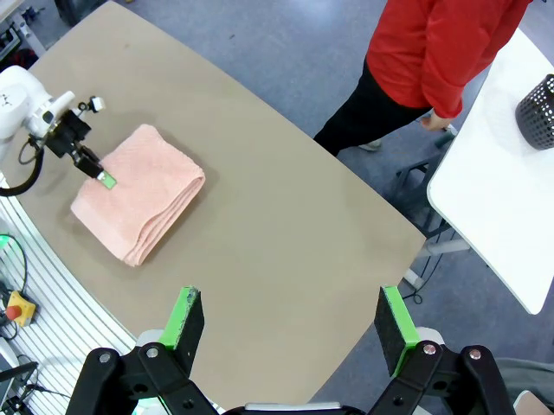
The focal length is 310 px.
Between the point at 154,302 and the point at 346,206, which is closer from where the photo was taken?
the point at 154,302

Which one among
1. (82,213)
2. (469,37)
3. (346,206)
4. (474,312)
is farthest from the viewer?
(474,312)

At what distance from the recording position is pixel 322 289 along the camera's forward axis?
2.162ft

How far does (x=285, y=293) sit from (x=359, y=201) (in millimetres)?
269

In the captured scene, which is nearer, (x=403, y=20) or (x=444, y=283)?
(x=403, y=20)

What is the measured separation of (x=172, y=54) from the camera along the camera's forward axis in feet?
2.397

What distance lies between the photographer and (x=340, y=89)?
5.850 ft

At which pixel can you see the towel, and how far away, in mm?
(138, 192), 595 mm

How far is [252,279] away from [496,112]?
0.931 meters

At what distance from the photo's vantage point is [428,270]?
1.635 m

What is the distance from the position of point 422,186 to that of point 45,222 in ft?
4.602

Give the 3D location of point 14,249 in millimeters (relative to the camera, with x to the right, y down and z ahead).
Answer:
(-803, 109, 708)

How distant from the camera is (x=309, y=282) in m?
0.659

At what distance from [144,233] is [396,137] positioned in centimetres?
162.0

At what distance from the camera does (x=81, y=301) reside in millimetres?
717

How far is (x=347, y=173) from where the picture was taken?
2.363 feet

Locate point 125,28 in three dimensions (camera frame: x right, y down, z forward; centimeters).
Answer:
(-44.9, -54.9, 73.5)

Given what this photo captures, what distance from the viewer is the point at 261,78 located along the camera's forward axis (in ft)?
5.695
